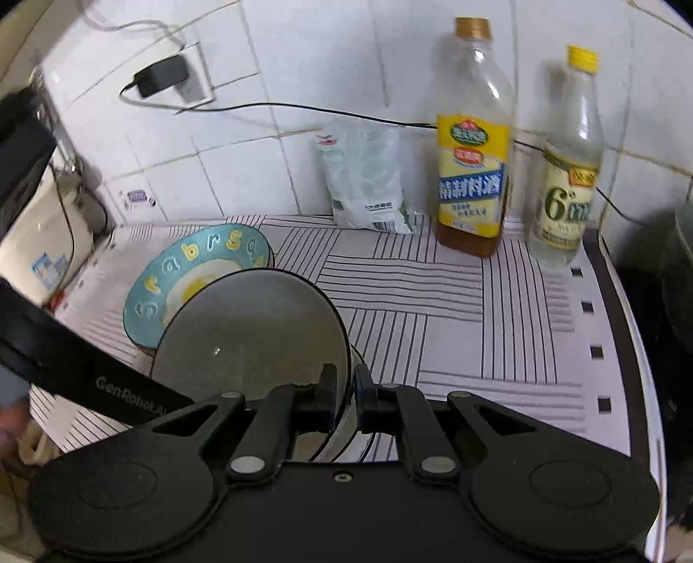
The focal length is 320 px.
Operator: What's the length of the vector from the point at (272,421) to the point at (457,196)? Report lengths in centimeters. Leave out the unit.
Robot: 31.2
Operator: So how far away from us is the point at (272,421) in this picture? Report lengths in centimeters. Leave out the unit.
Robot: 7.4
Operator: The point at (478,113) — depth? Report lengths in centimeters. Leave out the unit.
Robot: 24.1
